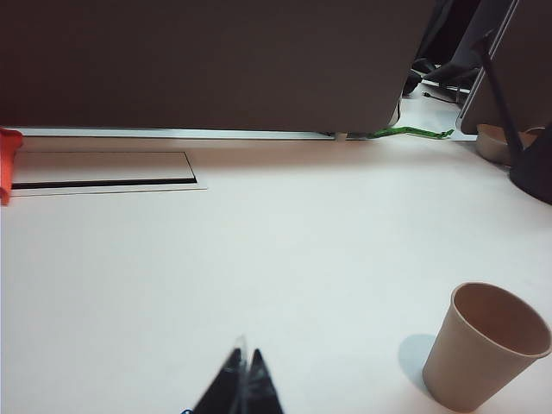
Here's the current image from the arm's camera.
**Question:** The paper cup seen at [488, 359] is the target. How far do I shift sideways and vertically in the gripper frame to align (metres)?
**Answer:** right 0.159 m and down 0.159 m

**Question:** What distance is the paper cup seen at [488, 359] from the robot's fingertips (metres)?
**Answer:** about 0.263 m

